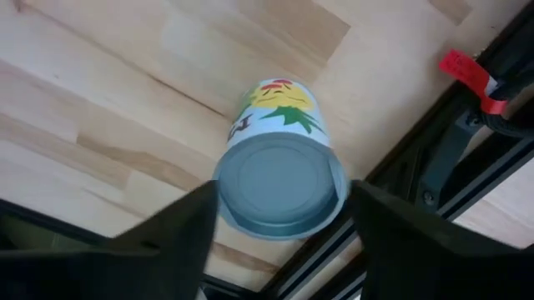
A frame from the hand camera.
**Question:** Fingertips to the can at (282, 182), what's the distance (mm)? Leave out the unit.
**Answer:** 9

